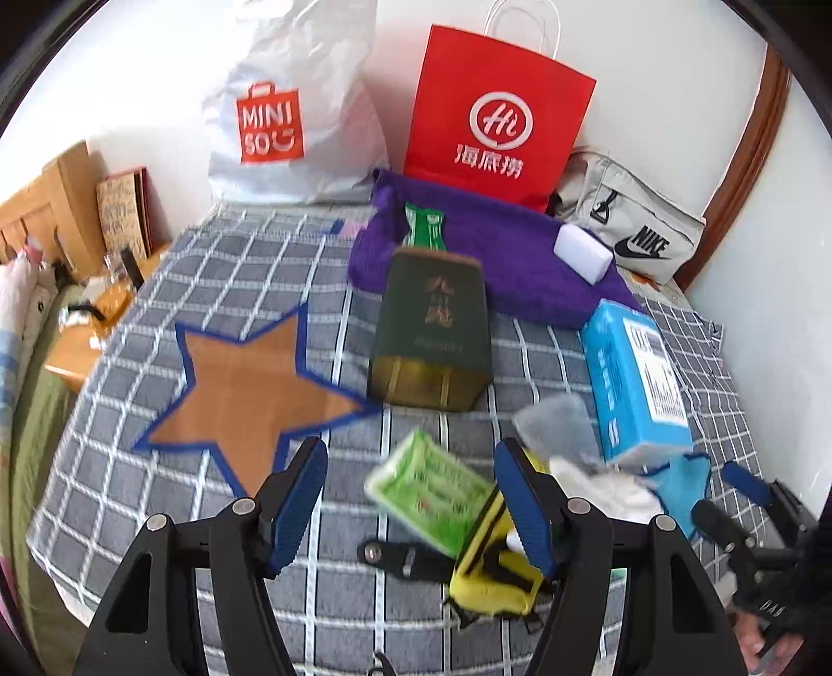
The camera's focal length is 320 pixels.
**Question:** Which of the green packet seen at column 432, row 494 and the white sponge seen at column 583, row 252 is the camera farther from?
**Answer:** The white sponge.

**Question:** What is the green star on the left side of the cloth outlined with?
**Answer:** The star is brown rather than green, and it has a blue outline.

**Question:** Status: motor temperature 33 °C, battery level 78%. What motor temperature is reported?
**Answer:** 33 °C

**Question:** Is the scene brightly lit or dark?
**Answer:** The scene is brightly lit, with the white walls looking especially bright.

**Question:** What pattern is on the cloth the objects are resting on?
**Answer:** A grey and white check pattern

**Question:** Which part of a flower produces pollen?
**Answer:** The anther

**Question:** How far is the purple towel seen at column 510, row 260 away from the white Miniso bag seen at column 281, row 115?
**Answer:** 12.8 inches.

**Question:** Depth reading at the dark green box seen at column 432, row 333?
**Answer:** 8.1 inches.

